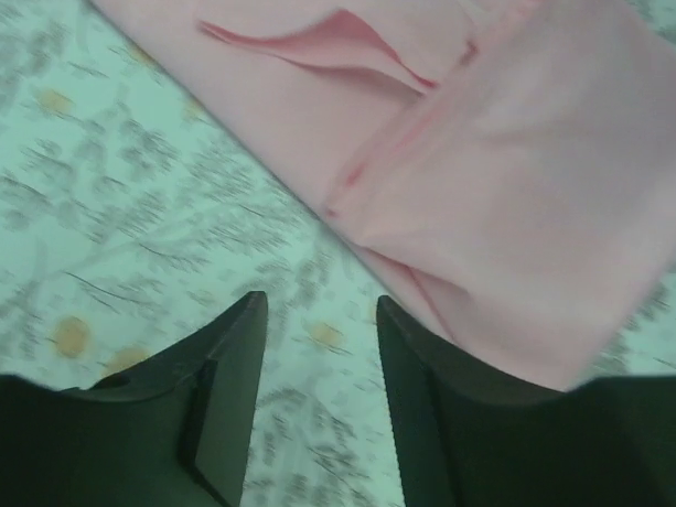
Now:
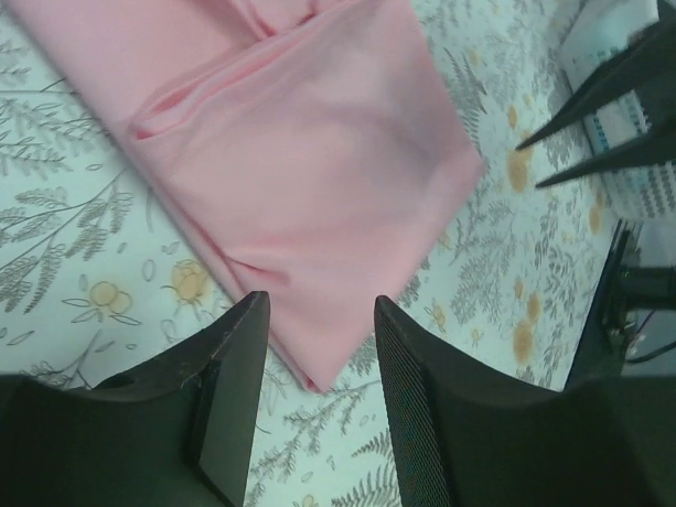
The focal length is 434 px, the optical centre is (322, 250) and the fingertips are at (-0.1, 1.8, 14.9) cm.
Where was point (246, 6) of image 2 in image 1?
[405, 70]
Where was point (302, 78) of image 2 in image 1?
[473, 114]
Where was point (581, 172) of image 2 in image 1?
out of view
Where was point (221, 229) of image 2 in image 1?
[414, 266]
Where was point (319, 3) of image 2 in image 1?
[480, 35]
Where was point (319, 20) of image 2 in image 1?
[482, 53]
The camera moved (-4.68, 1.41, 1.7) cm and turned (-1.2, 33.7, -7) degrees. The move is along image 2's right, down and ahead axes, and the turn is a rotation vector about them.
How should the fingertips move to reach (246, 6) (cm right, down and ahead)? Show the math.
Same point in image 1: (405, 70)
Lens distortion: small
Without the rotation = (405, 70) rotated by (1.2, -33.7, 7) degrees = (164, 45)
Disparity in x = 164 − 246 = -82 px
Pixels from centre = 164 − 322 = -158 px
Depth = (focal length × move right − pixels from centre × move ahead) ÷ disparity = (434 × (-4.68) − (-158) × 1.7) ÷ (-82) = (-2031.12 − (-268.6)) ÷ (-82) = -1762.52 ÷ (-82) = 21.5 cm
Right of the camera ≈ -3.8 cm
Down from the camera ≈ -12.3 cm
From the fingertips = (right, down, depth) − fingertips = (-3.8, -12.3, 21.5) − (-0.1, 1.8, 14.9) = (-3.7, -14.1, 6.6) cm
Would closing now pinch that exact spot? no
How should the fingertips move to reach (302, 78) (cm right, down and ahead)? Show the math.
Same point in image 1: (473, 114)
Lens distortion: small
Without the rotation = (473, 114) rotated by (1.2, -33.7, 7) degrees = (226, 112)
Disparity in x = 226 − 302 = -76 px
Pixels from centre = 226 − 322 = -96 px
Depth = (focal length × move right − pixels from centre × move ahead) ÷ disparity = (434 × (-4.68) − (-96) × 1.7) ÷ (-76) = (-2031.12 − (-163.2)) ÷ (-76) = -1867.92 ÷ (-76) = 24.6 cm
Right of the camera = (x − centre x) × depth ÷ focal length = (302 − 322) × 24.6 ÷ 434 = -1.1 cm
Down from the camera = (y − centre y) × depth ÷ focal length = (78 − 250) × 24.6 ÷ 434 = -9.7 cm
From the fingertips = (right, down, depth) − fingertips = (-1.1, -9.7, 24.6) − (-0.1, 1.8, 14.9) = (-1.0, -11.5, 9.7) cm
Would closing now pinch that exact spot? no
